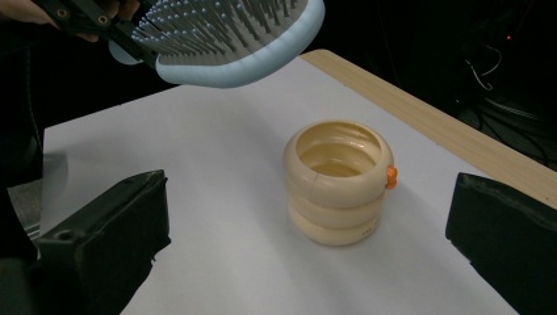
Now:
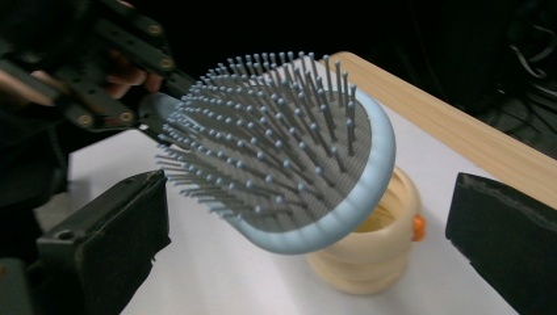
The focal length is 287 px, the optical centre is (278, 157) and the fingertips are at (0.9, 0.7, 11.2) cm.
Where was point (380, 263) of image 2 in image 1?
[356, 208]
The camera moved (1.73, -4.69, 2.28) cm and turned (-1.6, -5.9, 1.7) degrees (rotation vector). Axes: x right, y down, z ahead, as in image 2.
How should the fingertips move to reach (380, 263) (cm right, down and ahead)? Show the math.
Same point in image 1: (356, 208)
Lens distortion: small
Without the rotation = (356, 208) rotated by (1.6, 5.9, -1.7) degrees = (390, 199)
Shift in y = 199 − 263 = -64 px
Pixels from centre = 199 − 157 = 42 px
Depth = (focal length × move down − pixels from centre × move ahead) ÷ shift = (287 × (-4.69) − 42 × 2.28) ÷ (-64) = (-1346.03 − 95.76) ÷ (-64) = -1441.79 ÷ (-64) = 22.5 cm
Right of the camera ≈ 8.1 cm
Down from the camera ≈ 8.4 cm
Offset = (right, down, depth) − fingertips = (8.1, 8.4, 22.5) − (0.9, 0.7, 11.2) = (7.2, 7.7, 11.3) cm
Would closing now pinch that exact spot? no
